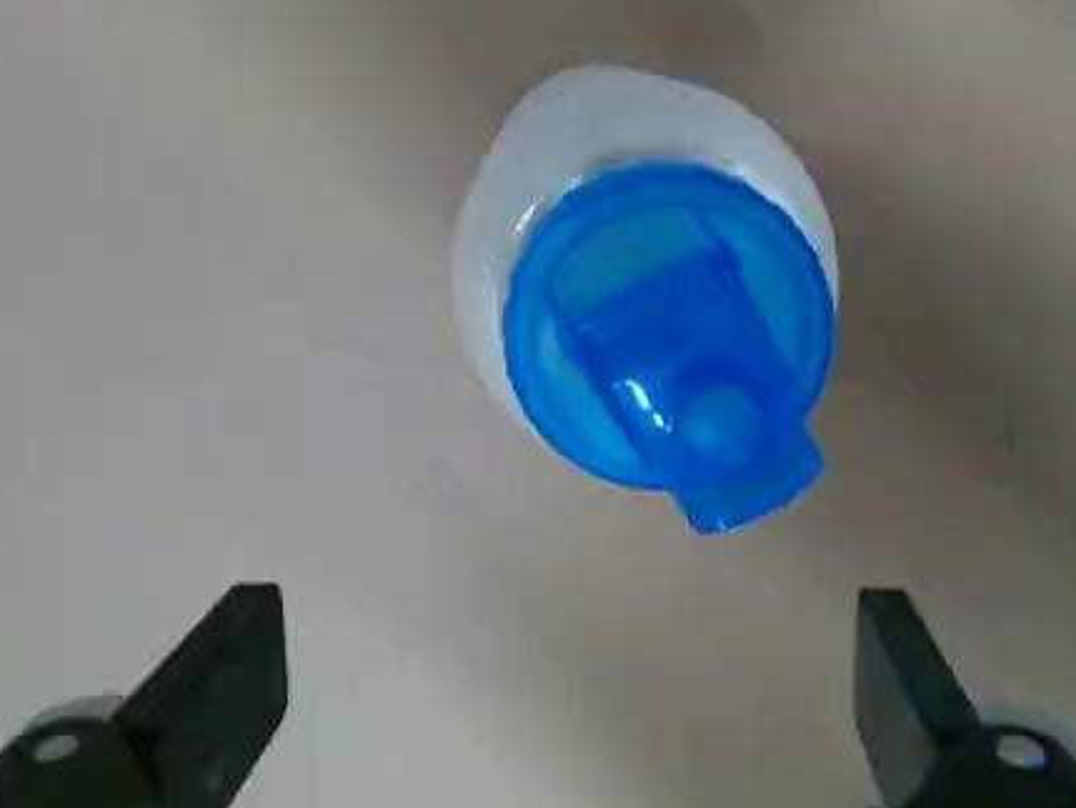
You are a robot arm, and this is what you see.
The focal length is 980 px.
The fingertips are 273 millimetres off the table.
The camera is 412 millimetres above the table.
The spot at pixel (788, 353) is 245 millimetres above the table.
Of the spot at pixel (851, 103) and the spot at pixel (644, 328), the spot at pixel (644, 328) is higher.
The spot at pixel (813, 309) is 240 millimetres above the table.
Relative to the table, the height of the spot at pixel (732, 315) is 250 millimetres.
